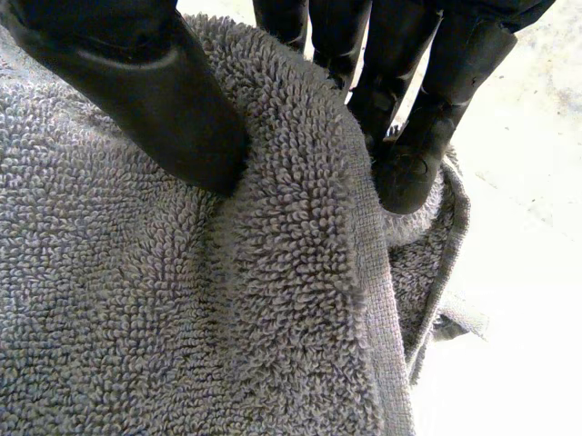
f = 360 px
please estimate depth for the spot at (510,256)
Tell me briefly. The spot at (510,256) appears at a camera distance of 16.5 inches.
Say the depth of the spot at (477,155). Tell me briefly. The distance from the camera to the spot at (477,155) is 23.6 inches.
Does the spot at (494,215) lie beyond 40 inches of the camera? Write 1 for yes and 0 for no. 0
